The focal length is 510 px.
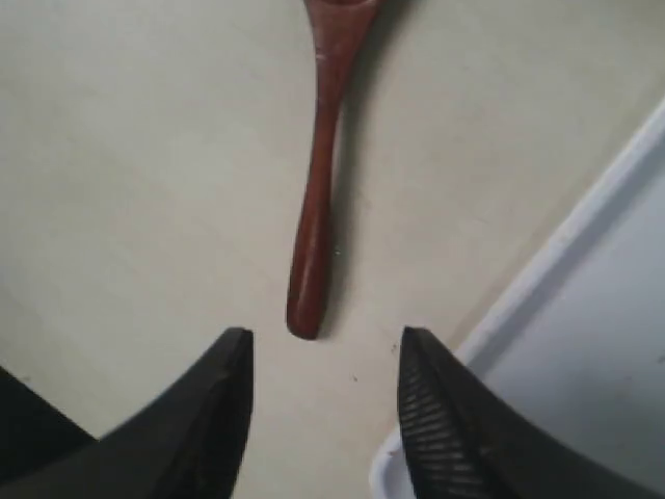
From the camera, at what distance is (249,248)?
211 millimetres

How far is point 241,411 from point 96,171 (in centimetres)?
14.6

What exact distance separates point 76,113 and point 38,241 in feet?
0.206

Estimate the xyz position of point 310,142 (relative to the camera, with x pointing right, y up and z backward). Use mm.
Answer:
(-8, 32, -192)

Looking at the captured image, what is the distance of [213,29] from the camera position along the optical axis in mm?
184

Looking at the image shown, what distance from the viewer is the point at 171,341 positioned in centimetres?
23.4

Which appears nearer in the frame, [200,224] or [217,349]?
[217,349]

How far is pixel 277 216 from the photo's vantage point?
0.204 metres

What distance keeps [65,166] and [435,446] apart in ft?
0.619

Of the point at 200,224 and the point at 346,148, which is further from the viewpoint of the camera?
the point at 200,224

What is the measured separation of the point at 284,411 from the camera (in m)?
0.235

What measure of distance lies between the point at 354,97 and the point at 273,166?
0.041 metres

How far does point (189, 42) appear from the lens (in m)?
0.187

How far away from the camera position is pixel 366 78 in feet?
0.592

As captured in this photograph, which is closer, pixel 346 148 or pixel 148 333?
pixel 346 148

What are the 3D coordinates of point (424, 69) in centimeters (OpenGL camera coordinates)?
(3.2, 5.4, -17.6)

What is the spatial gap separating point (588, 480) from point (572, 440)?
0.172 meters

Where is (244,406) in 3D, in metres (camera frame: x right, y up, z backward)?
(-0.018, -0.037, -0.107)

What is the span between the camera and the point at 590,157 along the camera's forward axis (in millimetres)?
176

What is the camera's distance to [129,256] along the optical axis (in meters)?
0.222

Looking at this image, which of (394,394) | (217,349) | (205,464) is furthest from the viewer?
(394,394)

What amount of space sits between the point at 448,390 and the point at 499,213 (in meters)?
0.113

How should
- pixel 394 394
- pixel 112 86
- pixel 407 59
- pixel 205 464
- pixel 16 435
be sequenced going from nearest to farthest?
pixel 205 464, pixel 407 59, pixel 112 86, pixel 394 394, pixel 16 435
